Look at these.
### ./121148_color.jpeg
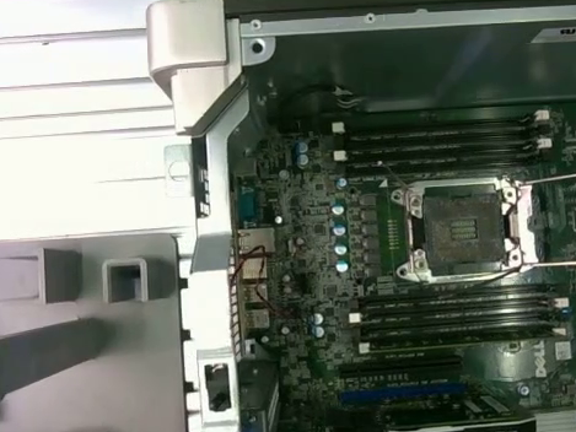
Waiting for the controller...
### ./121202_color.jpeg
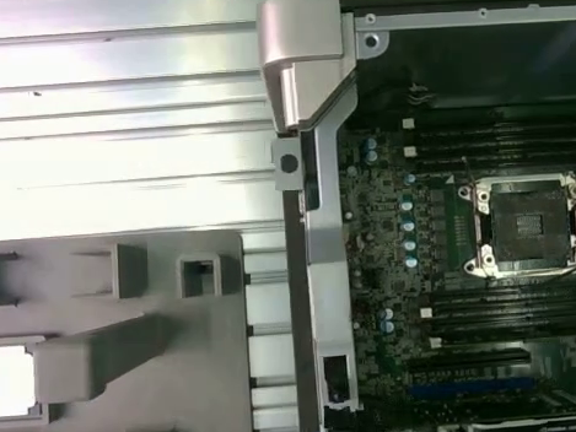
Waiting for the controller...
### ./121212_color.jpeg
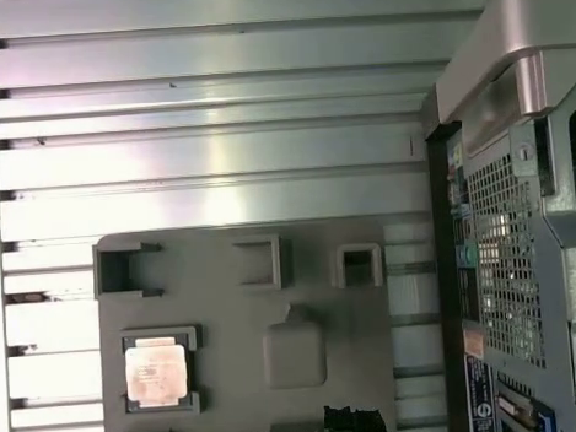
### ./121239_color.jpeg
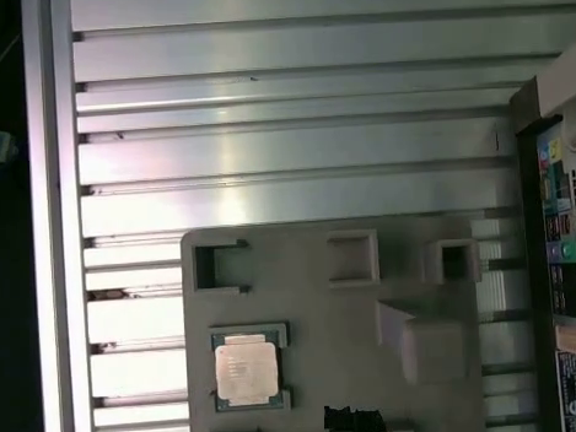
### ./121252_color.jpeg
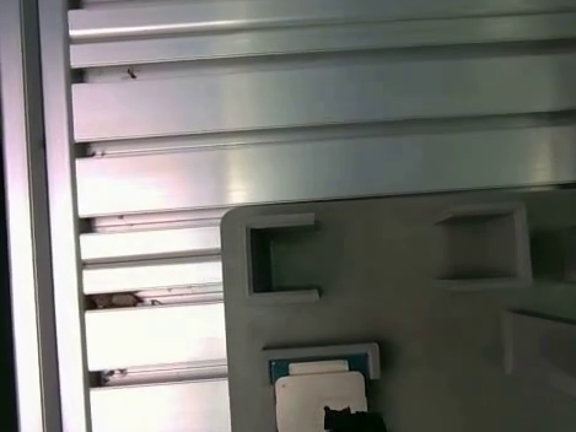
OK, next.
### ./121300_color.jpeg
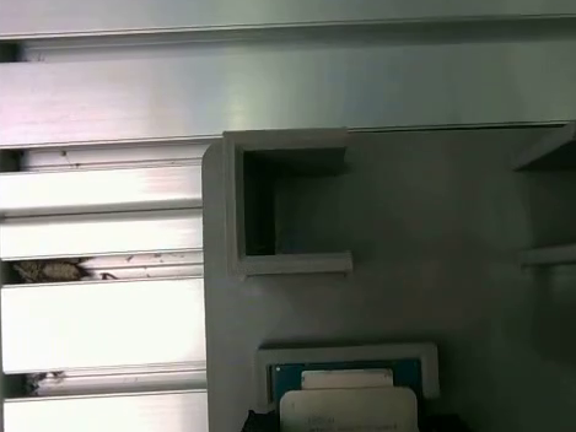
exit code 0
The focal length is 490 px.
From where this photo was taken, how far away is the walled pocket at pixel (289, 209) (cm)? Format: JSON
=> {"estimate_cm": 16.7}
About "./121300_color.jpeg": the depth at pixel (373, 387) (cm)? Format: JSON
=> {"estimate_cm": 14.3}
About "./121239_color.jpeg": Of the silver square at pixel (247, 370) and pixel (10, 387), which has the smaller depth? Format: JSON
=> {"estimate": "silver square at pixel (247, 370)"}
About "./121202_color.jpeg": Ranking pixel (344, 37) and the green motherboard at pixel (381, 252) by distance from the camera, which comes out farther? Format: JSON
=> {"estimate": "green motherboard at pixel (381, 252)"}
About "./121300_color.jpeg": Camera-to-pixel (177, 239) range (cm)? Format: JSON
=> {"estimate_cm": 17.5}
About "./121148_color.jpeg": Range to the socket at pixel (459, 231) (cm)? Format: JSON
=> {"estimate_cm": 35.0}
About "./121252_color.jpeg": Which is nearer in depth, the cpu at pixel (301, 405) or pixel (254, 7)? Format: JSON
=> {"estimate": "cpu at pixel (301, 405)"}
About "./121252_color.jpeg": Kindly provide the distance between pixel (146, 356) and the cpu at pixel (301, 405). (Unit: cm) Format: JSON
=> {"estimate_cm": 8.5}
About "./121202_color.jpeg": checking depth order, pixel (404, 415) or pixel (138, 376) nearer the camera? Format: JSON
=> {"estimate": "pixel (404, 415)"}
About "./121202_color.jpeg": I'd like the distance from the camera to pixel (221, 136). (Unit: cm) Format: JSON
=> {"estimate_cm": 38.7}
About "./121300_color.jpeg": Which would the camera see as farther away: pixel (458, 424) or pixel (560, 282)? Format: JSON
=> {"estimate": "pixel (560, 282)"}
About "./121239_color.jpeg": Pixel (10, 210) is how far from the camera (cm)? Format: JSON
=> {"estimate_cm": 121.4}
